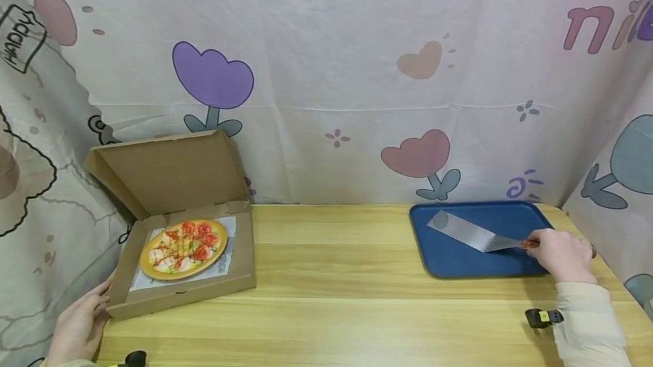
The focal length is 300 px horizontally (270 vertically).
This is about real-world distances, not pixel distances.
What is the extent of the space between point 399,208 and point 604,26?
519mm

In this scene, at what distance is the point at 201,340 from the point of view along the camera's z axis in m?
0.52

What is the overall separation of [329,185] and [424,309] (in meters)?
0.35

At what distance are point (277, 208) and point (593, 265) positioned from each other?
0.68 meters

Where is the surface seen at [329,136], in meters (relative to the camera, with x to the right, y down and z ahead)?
(0.008, -0.105, 0.611)

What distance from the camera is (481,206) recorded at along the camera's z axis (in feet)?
2.43

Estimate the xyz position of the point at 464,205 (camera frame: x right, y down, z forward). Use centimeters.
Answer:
(35.4, 6.3, 75.8)

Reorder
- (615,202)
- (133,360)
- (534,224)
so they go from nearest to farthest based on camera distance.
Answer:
(133,360) → (615,202) → (534,224)

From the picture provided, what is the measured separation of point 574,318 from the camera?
403mm

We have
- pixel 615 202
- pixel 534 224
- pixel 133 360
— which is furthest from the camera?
pixel 534 224

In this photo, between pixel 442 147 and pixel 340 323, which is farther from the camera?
pixel 442 147

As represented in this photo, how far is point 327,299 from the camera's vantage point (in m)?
0.55

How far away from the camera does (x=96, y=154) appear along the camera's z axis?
60.5 centimetres

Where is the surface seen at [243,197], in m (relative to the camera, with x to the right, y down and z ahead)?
(-0.205, 0.038, 0.776)

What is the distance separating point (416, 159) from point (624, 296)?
464 millimetres

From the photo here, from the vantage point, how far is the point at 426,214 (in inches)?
27.92

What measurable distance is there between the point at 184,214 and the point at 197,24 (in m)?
0.48

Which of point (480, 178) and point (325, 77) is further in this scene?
point (480, 178)

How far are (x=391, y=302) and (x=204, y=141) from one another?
19.53 inches

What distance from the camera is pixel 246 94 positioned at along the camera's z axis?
1.900 ft

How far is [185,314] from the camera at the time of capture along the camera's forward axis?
21.91 inches

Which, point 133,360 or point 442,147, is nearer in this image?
point 133,360

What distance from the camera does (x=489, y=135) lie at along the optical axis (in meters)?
0.62
